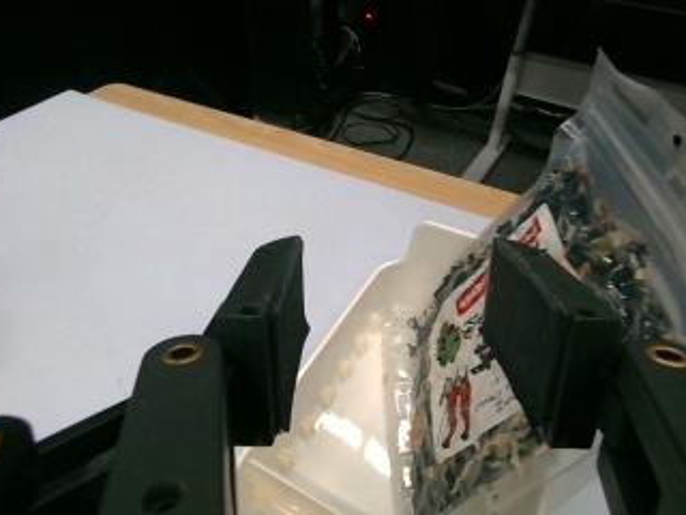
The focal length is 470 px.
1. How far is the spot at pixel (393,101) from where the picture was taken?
2.047 meters
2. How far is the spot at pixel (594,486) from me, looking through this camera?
0.291 meters
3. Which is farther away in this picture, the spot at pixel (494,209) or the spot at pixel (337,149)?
The spot at pixel (337,149)
